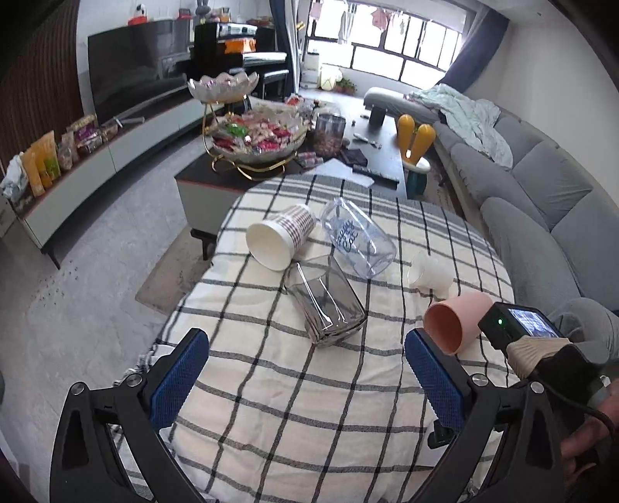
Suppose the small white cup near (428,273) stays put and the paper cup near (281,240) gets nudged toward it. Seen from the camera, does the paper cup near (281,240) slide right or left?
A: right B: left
A
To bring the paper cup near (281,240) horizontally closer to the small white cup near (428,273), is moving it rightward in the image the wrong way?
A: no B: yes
A
